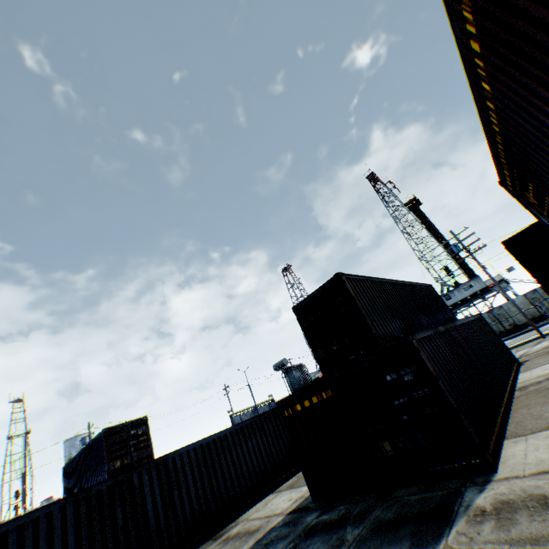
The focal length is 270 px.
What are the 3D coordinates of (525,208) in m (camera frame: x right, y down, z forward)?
(7.53, -1.99, 8.23)

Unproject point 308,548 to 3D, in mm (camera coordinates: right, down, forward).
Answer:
(722, 5839, 5848)

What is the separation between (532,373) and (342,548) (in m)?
11.2

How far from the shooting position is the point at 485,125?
5.70 m

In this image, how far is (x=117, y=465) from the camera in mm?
16016

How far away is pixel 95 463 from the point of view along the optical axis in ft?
57.0

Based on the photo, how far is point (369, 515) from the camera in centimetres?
606

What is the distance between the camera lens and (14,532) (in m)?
7.05

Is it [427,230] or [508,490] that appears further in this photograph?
[427,230]

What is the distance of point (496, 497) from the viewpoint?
15.3ft

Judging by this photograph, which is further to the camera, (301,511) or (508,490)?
(301,511)

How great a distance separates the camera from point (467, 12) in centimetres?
319

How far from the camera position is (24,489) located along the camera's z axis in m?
69.6

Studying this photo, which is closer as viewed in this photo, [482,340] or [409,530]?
[409,530]

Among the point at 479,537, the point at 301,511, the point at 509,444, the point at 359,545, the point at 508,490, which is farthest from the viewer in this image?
the point at 301,511

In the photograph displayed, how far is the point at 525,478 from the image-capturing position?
4.84 meters

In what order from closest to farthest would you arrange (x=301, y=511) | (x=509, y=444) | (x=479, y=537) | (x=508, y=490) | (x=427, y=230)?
(x=479, y=537) < (x=508, y=490) < (x=509, y=444) < (x=301, y=511) < (x=427, y=230)

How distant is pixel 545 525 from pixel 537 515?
274 millimetres

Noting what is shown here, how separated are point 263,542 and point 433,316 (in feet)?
41.1

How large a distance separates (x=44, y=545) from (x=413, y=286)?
17655 millimetres

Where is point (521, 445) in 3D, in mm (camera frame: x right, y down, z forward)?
(5409, 3741, 6000)

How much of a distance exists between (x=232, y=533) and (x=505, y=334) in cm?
3765

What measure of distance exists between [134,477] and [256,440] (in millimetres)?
5318
